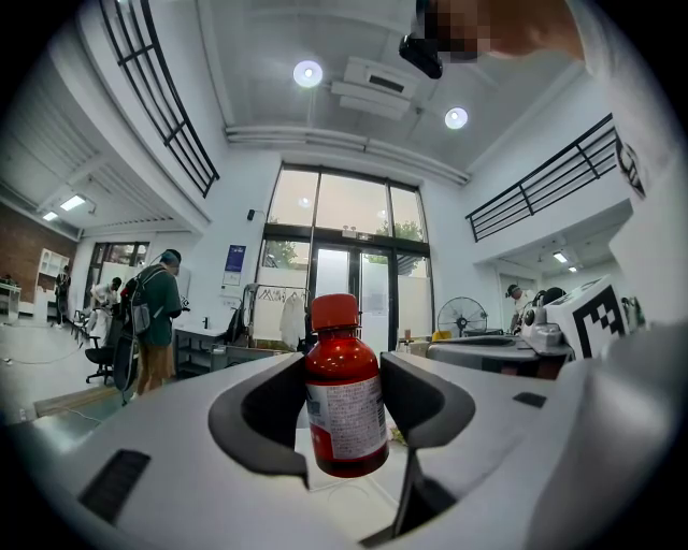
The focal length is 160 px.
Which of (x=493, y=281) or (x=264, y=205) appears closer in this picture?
(x=264, y=205)

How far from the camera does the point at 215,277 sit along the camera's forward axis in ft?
7.36

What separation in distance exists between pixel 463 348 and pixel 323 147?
4.29 meters

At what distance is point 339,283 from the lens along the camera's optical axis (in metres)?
2.97

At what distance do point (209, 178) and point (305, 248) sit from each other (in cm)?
241.4

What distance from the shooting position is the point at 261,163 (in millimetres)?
2904

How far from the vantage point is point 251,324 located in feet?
7.41

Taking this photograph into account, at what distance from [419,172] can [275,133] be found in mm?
3628

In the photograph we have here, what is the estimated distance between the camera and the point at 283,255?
2878 mm

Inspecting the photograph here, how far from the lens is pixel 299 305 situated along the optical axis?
2362 mm

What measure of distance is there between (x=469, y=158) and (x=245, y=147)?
6.07m

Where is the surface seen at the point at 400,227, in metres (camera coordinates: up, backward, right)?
(1.098, -3.517, 1.335)

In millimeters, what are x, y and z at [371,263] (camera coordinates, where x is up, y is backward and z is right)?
(225, -3163, 580)

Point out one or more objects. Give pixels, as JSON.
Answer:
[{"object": "bottle", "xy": [344, 392]}]

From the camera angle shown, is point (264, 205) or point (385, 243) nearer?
point (264, 205)

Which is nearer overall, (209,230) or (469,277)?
(209,230)

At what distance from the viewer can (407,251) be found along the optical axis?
3365 millimetres

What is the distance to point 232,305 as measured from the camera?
7.261ft
